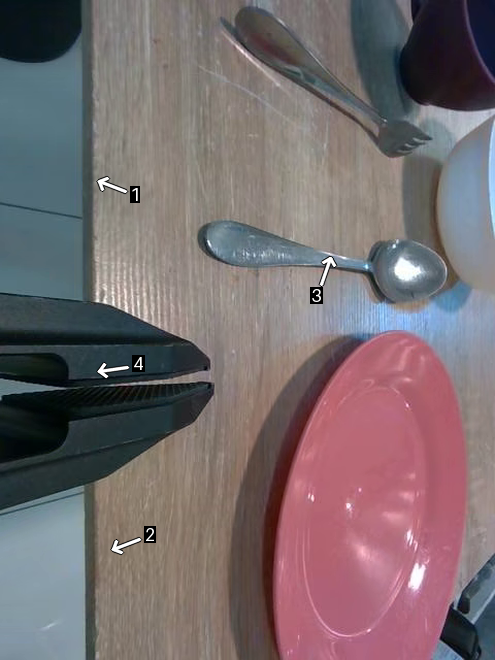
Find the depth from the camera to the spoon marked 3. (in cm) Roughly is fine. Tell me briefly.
Roughly 23cm.
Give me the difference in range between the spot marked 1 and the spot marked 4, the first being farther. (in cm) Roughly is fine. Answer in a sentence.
The gap is 8cm.
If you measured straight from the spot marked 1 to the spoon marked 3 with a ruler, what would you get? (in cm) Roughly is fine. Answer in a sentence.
It's about 13cm.
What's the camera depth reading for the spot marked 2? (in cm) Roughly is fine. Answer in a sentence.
The camera is 14cm from the spot marked 2.
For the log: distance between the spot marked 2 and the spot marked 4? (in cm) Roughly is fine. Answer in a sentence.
The distance is about 10cm.
